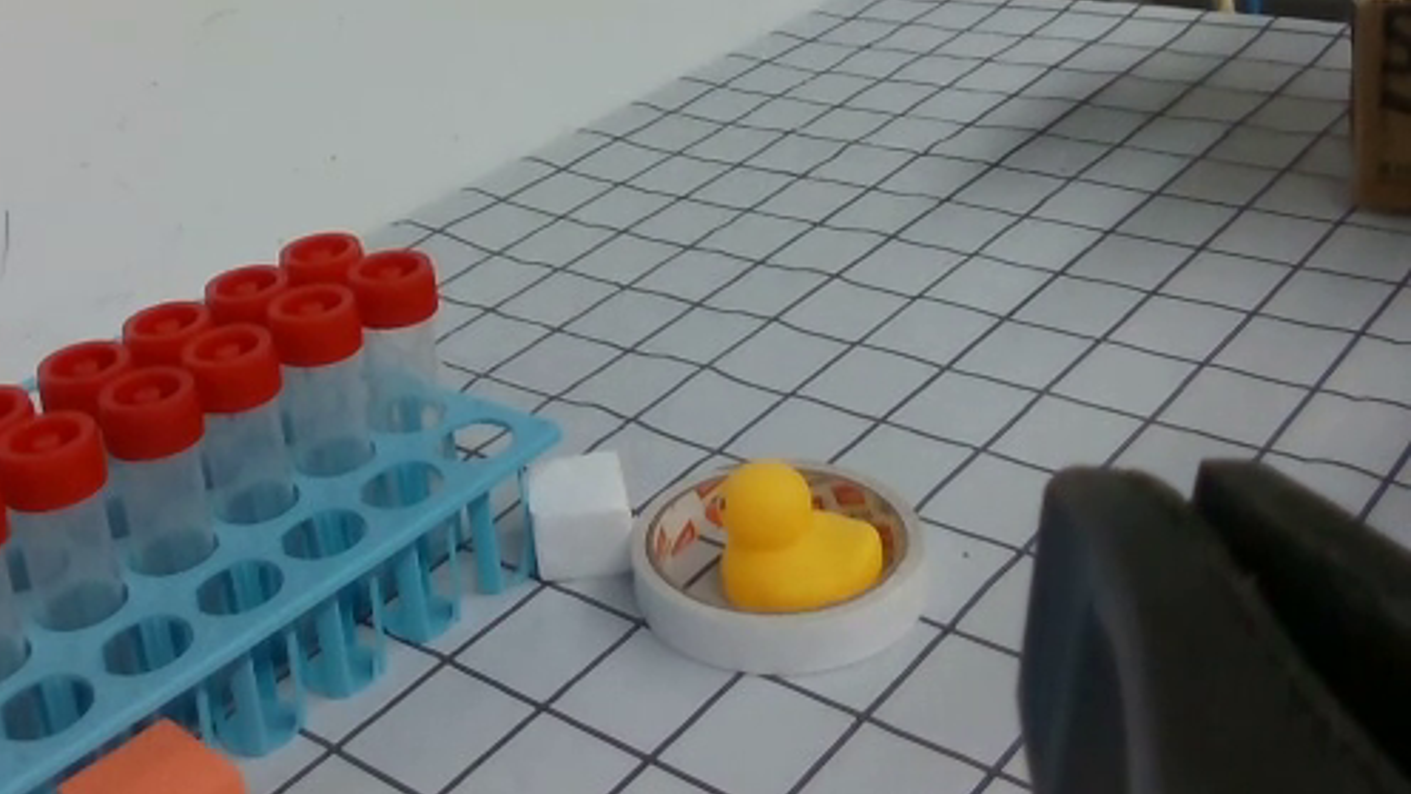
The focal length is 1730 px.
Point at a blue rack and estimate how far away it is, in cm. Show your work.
Pixel: (220, 647)
Edge pixels: (181, 576), (278, 744)
Span in pixels = √((278 − 181)² + (744 − 576)²) = 194 px
Real span ≈ 5.7 cm
Depth = focal length × real span ÷ span in pixels = 1730 × 5.7 ÷ 194 = 50.8 cm
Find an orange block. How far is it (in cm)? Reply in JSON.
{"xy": [163, 775], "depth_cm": 45.1}
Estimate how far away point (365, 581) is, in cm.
53.1
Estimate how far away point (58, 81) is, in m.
0.750
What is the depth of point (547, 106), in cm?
100.4
